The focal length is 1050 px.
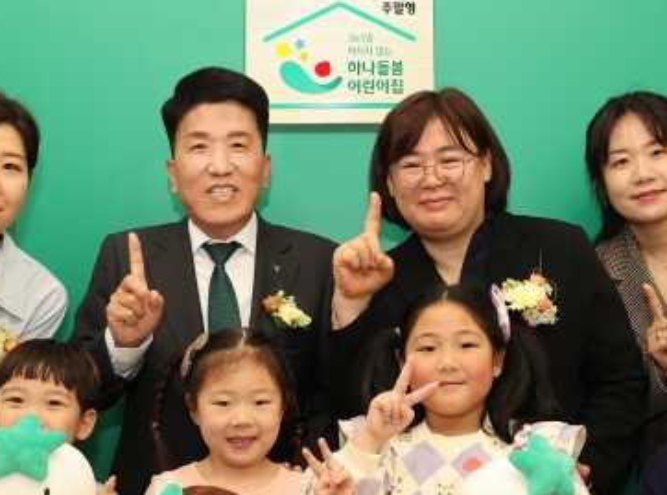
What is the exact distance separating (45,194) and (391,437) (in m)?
1.57

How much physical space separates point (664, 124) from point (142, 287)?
1.49 metres

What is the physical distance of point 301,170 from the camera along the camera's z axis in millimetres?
3266

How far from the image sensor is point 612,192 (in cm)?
295

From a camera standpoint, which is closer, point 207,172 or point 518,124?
point 207,172

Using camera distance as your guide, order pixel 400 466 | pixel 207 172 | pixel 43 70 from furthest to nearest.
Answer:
pixel 43 70 > pixel 207 172 > pixel 400 466

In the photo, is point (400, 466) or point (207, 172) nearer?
point (400, 466)

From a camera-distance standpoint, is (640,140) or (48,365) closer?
(48,365)

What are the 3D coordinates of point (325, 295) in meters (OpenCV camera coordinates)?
(-0.02, 0.13, 2.81)

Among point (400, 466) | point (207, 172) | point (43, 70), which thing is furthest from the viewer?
point (43, 70)

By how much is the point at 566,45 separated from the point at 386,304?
3.78 feet

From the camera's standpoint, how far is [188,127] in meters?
2.78

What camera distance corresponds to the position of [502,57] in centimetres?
326

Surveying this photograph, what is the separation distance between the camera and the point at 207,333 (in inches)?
99.1

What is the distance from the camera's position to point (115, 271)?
2791 millimetres

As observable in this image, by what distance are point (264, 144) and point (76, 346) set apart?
77cm

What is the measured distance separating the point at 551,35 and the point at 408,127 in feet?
2.75

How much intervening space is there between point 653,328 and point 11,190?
1.68m

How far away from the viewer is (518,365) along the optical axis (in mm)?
2411

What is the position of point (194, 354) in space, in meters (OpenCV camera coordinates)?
(-0.32, 0.25, 2.45)

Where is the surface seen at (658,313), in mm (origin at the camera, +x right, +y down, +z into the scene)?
(855, 175, 2764)

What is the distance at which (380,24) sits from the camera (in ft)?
10.6

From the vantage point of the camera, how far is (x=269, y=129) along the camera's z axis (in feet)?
10.7
